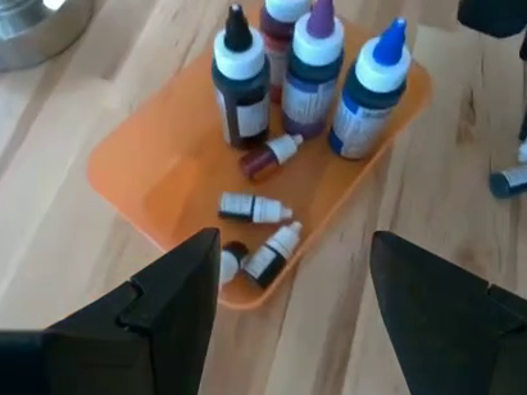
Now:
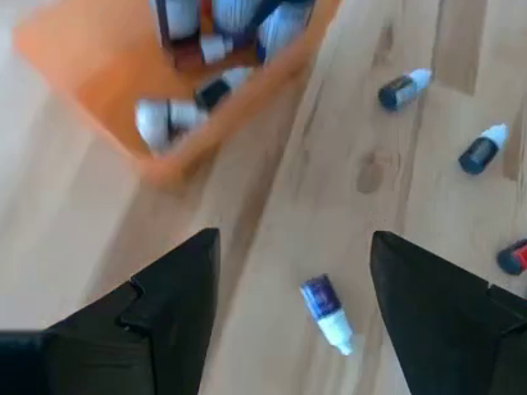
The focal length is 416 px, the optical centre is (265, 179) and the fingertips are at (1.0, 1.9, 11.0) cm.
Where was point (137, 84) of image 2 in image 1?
[207, 182]
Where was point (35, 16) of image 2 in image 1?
[108, 143]
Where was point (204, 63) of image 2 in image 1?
[276, 159]
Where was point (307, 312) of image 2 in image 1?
out of view
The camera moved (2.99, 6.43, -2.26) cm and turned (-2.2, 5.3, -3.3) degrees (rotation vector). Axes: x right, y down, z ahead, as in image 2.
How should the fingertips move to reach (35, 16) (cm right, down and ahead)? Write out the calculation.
Match in image 1: (108, 143)
Lens distortion: small
Without the rotation = (108, 143) rotated by (2.2, -5.3, 3.3) degrees = (64, 115)
Shift in y = 115 - 16 = 99 px
Pixels from centre = 115 - 179 = -64 px
Depth = (focal length × move down - pixels from centre × move ahead) / shift = (416 × 6.43 - (-64) × (-2.26)) / 99 = (2674.88 - 144.64) / 99 = 2530.24 / 99 = 25.6 cm
Right of the camera ≈ -14.4 cm
Down from the camera ≈ -10.2 cm
Offset = (right, down, depth) - fingertips = (-14.4, -10.2, 25.6) - (1.0, 1.9, 11.0) = (-15.4, -12.1, 14.6) cm
Between the fingers? no
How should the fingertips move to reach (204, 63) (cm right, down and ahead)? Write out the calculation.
Match in image 1: (276, 159)
Lens distortion: small
Without the rotation = (276, 159) rotated by (2.2, -5.3, 3.3) degrees = (239, 142)
Shift in y = 142 - 63 = 79 px
Pixels from centre = 142 - 179 = -37 px
Depth = (focal length × move down - pixels from centre × move ahead) / shift = (416 × 6.43 - (-37) × (-2.26)) / 79 = (2674.88 - 83.62) / 79 = 2591.26 / 79 = 32.8 cm
Right of the camera = (x - centre x) × depth / focal length = (204 - 265) × 32.8 / 416 = -4.8 cm
Down from the camera = (y - centre y) × depth / focal length = (63 - 179) × 32.8 / 416 = -9.1 cm
Offset = (right, down, depth) - fingertips = (-4.8, -9.1, 32.8) - (1.0, 1.9, 11.0) = (-5.8, -11.0, 21.8) cm
Between the fingers? no
